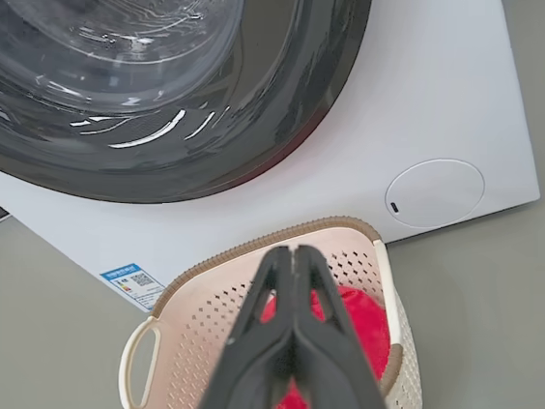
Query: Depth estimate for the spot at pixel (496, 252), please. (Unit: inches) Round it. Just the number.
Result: 22
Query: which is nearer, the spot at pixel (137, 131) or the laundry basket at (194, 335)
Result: spot at pixel (137, 131)
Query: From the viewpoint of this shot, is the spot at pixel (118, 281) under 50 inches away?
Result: Yes.
